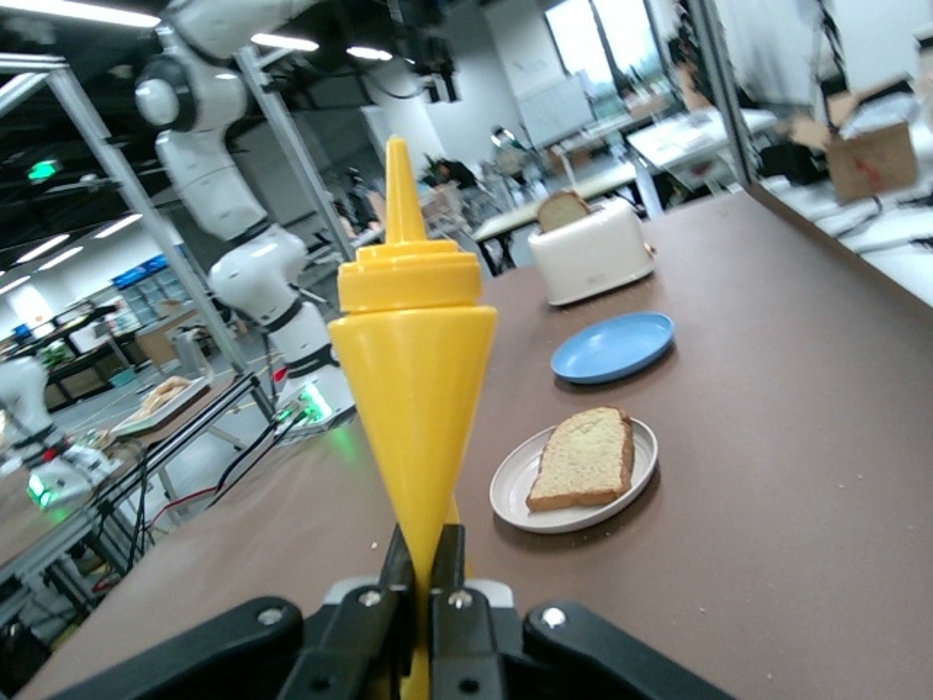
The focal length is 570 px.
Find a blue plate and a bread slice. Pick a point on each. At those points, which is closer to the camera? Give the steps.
Blue plate: at (614, 349), depth ≈ 90.2 cm
Bread slice: at (588, 460), depth ≈ 63.0 cm
Comparison: 63.0 < 90.2
Answer: bread slice
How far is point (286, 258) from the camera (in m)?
1.146
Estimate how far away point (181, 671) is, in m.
0.094
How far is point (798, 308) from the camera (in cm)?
79.2
